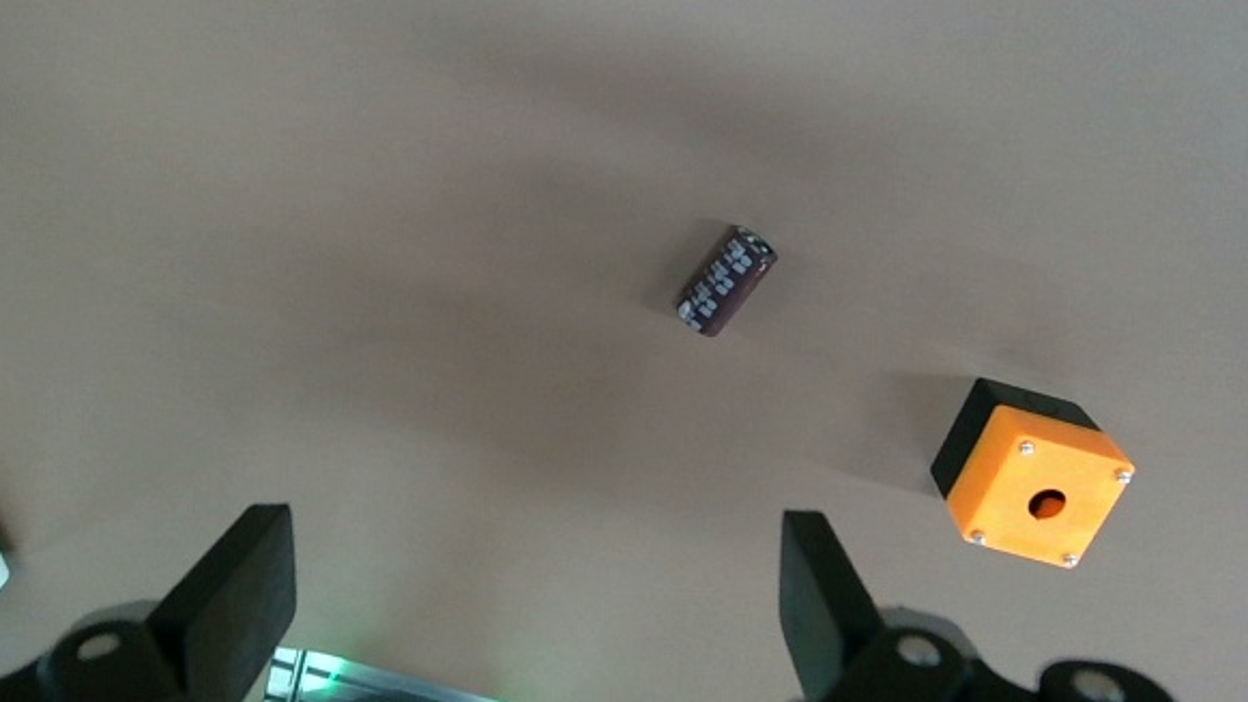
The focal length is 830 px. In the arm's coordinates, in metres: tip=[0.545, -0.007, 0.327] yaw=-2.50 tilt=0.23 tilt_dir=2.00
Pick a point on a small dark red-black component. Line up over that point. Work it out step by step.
Small dark red-black component: at (716, 290)
Where the gripper would land: (602, 143)
Offset right in the picture ~ 0.065 m
Offset up in the picture ~ -0.081 m
Picture right, in the arm's axes = (cos(yaw), sin(yaw)) = (cos(-2.50), sin(-2.50)) = (-0.801, -0.598)
Picture up, in the arm's axes = (-sin(yaw), cos(yaw)) = (0.598, -0.801)
Move = offset right * picture right + offset up * picture up = 0.065 * (-0.801, -0.598) + (-0.081) * (0.598, -0.801) = (-0.101, 0.026) m
Goal = tip + move = (0.545, -0.007) + (-0.101, 0.026) = (0.444, 0.019) m
Length of the move = sqrt((-0.101)**2 + 0.026**2) = 0.104 m
Lined up before moving (within 0.02 m)? 0.104 >= 0.02, so no
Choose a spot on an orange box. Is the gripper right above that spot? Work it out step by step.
Orange box: at (1032, 477)
Where the gripper would land: (602, 143)
Offset right in the picture ~ 0.243 m
Offset up in the picture ~ -0.181 m
Picture right, in the arm's axes = (cos(yaw), sin(yaw)) = (cos(-2.50), sin(-2.50)) = (-0.801, -0.598)
Picture up, in the arm's axes = (-sin(yaw), cos(yaw)) = (0.598, -0.801)
Move = offset right * picture right + offset up * picture up = 0.243 * (-0.801, -0.598) + (-0.181) * (0.598, -0.801) = (-0.303, 0.000) m
Goal = tip + move = (0.545, -0.007) + (-0.303, 0.000) = (0.242, -0.007) m
Length of the move = sqrt((-0.303)**2 + 0.000**2) = 0.303 m
Lined up (within 0.02 m)? 0.303 >= 0.02, so no
